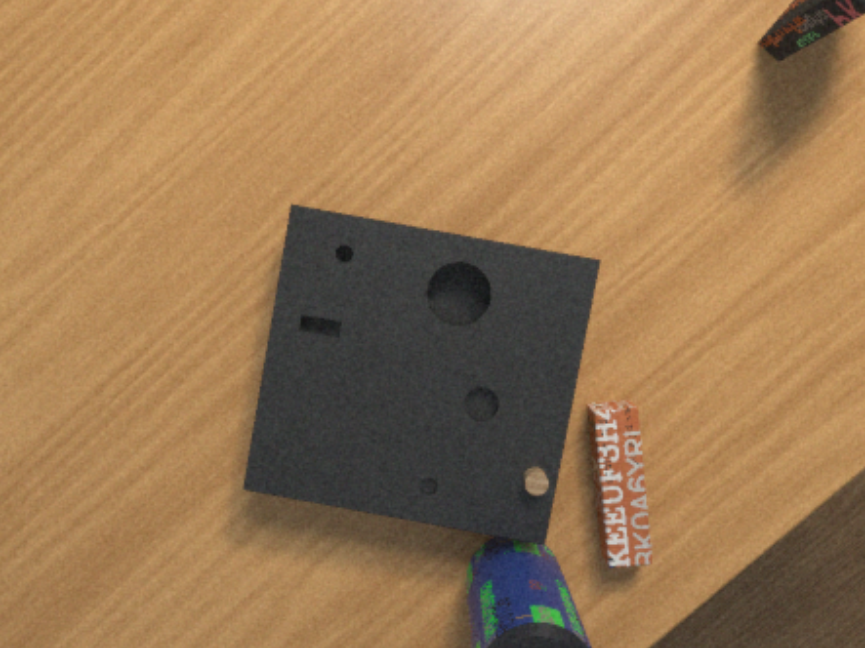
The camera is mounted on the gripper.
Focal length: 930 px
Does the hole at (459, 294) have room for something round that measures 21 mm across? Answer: yes
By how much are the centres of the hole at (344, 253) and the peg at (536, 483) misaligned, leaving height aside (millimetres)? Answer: 149
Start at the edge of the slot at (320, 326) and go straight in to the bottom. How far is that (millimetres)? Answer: 11
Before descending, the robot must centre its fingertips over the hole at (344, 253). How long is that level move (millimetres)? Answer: 67
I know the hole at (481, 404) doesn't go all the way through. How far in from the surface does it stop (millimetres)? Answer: 8
